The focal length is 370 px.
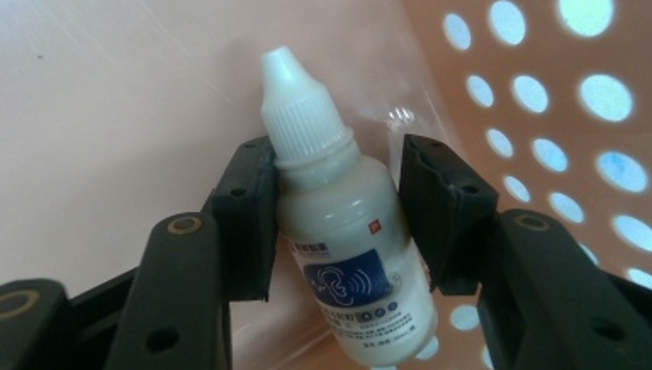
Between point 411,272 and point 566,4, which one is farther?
point 411,272

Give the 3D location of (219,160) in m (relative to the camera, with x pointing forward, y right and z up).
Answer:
(0.101, -0.029, 0.007)

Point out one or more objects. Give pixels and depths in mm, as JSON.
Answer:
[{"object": "small white dropper bottle", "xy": [343, 241], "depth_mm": 86}]

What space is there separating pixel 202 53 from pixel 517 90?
0.073m

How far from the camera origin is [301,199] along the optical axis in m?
0.088

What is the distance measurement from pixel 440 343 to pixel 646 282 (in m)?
0.052

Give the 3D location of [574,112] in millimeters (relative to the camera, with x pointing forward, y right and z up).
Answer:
(68, 45, 13)

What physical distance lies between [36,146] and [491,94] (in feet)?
0.362

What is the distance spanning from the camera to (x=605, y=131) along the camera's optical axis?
6.4cm

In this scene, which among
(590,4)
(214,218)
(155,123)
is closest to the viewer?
(590,4)

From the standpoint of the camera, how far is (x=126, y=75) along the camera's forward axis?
8.9 cm

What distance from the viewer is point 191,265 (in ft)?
0.202

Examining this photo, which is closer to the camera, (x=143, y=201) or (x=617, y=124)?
(x=617, y=124)

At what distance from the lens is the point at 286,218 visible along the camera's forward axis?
0.090m

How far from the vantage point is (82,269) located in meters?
0.102

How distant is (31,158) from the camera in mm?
90

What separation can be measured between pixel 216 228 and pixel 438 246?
0.047 m

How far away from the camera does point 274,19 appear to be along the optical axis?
0.304 feet
